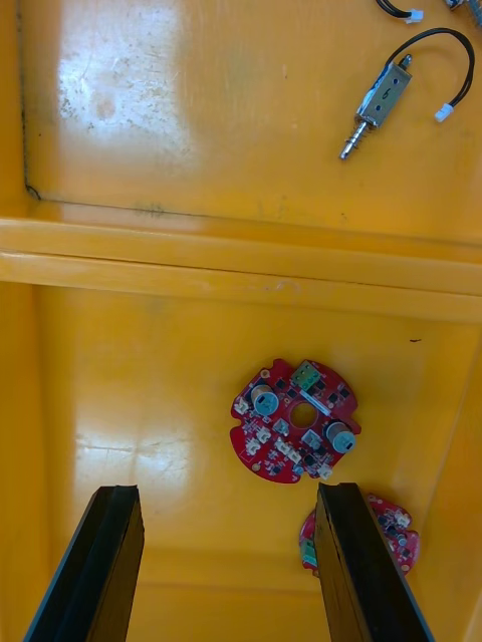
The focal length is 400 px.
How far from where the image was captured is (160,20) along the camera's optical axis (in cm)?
21.2

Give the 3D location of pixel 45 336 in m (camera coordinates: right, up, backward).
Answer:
(-0.125, -0.017, -0.265)

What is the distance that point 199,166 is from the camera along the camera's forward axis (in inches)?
9.24

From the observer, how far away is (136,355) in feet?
0.884

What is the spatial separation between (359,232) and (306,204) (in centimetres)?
3.8

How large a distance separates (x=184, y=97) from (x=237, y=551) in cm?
33.5

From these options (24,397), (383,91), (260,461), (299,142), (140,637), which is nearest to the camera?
(383,91)

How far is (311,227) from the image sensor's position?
245mm

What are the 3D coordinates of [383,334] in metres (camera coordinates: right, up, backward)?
(0.103, -0.016, -0.267)

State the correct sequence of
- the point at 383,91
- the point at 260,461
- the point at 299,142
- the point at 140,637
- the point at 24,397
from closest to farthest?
1. the point at 383,91
2. the point at 299,142
3. the point at 24,397
4. the point at 260,461
5. the point at 140,637

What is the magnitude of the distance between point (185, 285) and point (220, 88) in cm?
12.0

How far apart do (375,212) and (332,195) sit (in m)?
0.029

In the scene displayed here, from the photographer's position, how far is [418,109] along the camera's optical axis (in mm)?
227

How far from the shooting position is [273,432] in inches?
10.74

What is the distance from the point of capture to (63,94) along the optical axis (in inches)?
8.74

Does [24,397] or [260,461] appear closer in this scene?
[24,397]

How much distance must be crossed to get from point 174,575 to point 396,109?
0.382m

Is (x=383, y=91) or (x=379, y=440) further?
(x=379, y=440)

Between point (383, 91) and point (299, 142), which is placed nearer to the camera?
point (383, 91)

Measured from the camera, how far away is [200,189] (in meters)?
0.238

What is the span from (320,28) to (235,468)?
0.953 feet

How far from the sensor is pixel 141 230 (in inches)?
7.20

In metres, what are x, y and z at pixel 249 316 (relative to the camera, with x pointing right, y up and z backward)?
(0.012, -0.003, -0.262)
